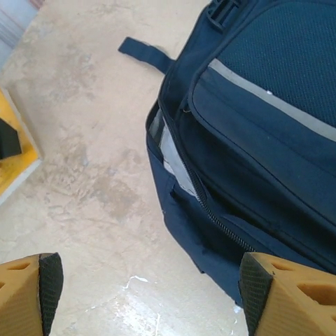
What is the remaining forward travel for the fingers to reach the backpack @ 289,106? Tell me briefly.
The axial distance from the jaws to the backpack @ 289,106 is 0.136m.

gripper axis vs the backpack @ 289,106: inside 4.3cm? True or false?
false

